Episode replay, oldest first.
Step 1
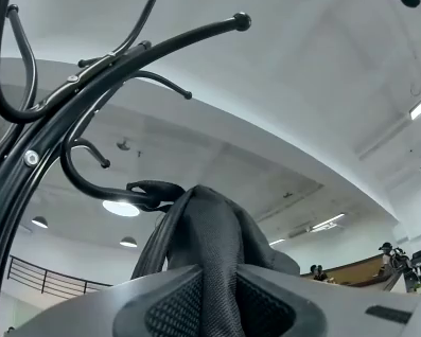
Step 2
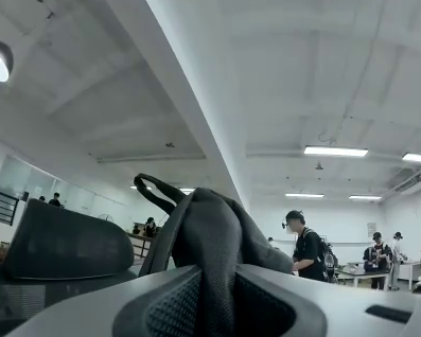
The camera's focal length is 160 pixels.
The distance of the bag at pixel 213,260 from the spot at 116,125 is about 4.65 m.
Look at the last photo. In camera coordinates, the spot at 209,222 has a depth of 0.12 m.
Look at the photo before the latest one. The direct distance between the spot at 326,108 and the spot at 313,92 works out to 0.43 m.
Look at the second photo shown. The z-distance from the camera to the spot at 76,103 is 3.18 m.
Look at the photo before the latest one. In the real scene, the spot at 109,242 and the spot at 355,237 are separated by 8.33 m, point to point.
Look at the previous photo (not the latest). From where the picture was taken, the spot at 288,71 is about 1.97 m away.
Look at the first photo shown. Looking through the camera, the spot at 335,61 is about 1.76 m away.
